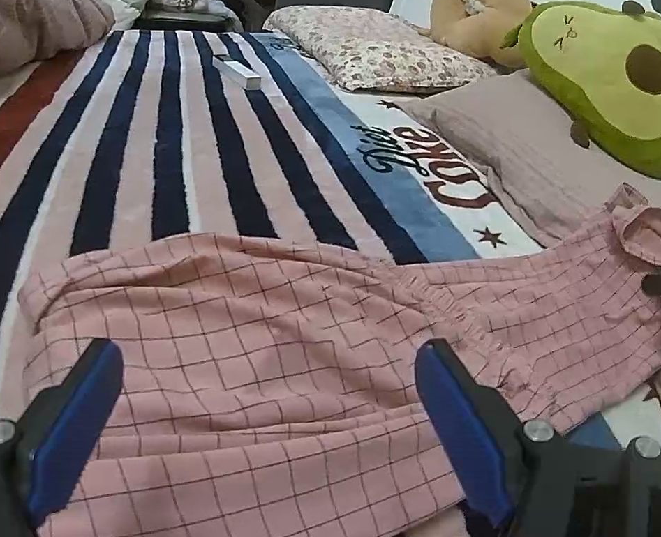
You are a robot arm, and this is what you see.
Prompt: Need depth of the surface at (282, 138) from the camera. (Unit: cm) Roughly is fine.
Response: Depth: 53 cm.

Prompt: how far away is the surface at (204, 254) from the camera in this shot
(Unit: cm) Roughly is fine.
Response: Its depth is about 24 cm.

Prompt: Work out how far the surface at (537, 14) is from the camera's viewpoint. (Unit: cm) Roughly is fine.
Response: 59 cm.

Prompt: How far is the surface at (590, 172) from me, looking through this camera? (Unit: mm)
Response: That's 473 mm.

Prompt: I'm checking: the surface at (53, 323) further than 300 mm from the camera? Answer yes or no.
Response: No.

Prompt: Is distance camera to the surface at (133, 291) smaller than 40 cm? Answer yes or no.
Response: Yes.

